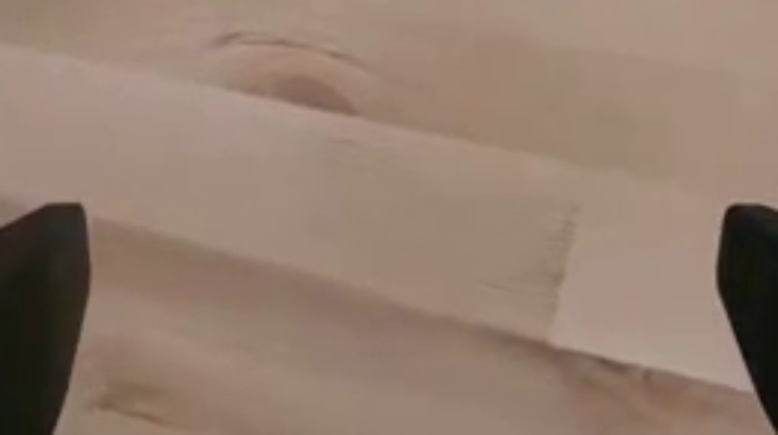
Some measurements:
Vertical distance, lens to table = 24.5 centimetres
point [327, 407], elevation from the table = 0.0 centimetres
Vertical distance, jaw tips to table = 13.7 centimetres
